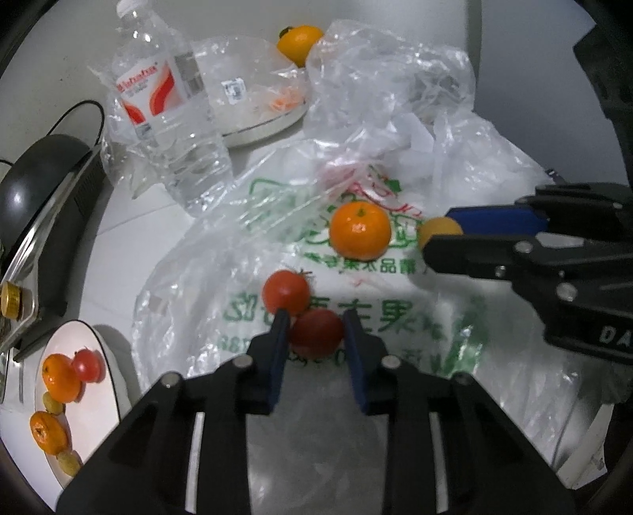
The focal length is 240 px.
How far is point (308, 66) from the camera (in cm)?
14.6
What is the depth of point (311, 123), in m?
0.16
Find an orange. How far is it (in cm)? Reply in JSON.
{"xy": [359, 226], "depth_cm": 14.2}
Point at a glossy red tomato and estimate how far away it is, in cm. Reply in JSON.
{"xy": [317, 331], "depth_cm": 11.1}
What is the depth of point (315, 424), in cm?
10.7
